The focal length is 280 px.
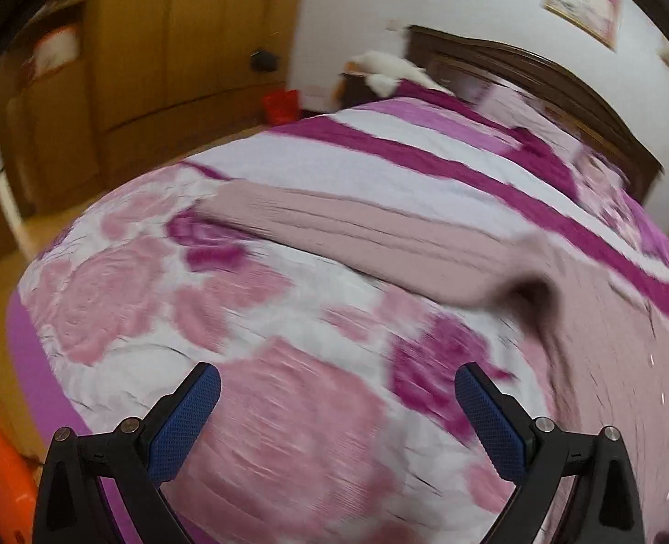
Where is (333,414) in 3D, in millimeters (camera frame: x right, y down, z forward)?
(0, 72, 131)

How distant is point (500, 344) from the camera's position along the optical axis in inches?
6.90

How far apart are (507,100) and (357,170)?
5.335 ft

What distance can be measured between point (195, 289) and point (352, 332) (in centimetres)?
10.9

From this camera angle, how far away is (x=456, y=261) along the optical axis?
0.775ft

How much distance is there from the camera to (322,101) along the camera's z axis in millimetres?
1985

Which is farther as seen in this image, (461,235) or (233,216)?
(461,235)

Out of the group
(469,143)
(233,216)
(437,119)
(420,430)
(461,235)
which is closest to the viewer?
(420,430)

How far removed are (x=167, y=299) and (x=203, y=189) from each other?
6.06 inches

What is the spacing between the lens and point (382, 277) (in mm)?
211

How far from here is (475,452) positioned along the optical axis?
0.12 meters

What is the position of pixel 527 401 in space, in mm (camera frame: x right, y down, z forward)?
(127, 84, 140)

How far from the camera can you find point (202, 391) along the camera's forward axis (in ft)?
0.30

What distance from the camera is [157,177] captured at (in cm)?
29.0

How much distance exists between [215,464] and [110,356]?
93mm

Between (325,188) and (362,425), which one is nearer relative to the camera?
(362,425)

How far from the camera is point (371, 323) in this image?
176 mm
